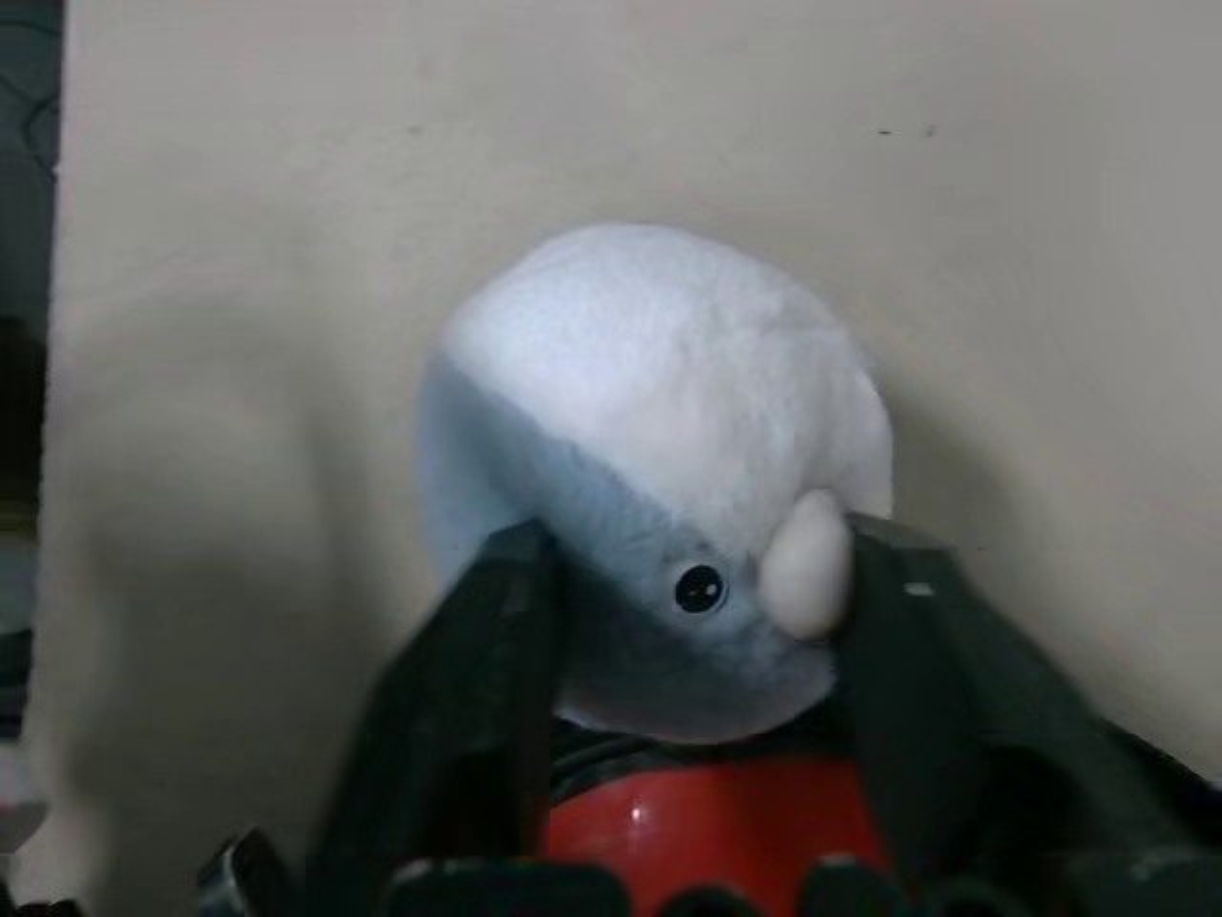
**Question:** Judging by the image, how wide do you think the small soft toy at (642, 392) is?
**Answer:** My estimate is 5.8 cm.

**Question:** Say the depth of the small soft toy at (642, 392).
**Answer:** 8.6 cm, roughly.

